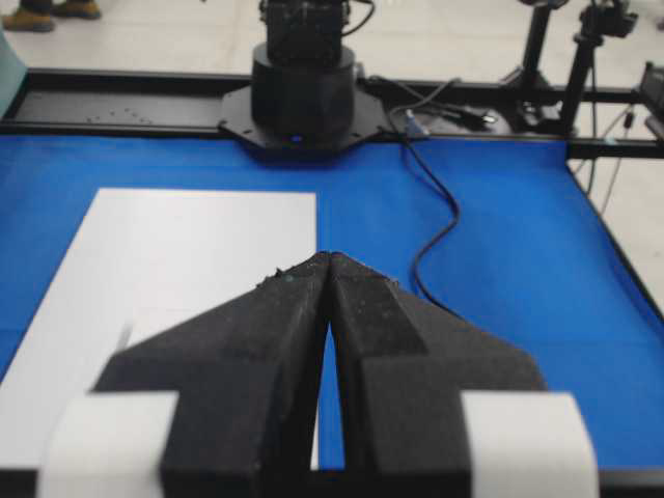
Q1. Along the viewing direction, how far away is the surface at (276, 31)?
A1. 74 centimetres

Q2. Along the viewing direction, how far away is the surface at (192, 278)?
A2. 59 centimetres

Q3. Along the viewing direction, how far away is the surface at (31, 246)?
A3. 62 centimetres

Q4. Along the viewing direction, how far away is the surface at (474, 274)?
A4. 62 centimetres

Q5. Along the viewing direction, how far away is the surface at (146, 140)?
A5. 81 centimetres

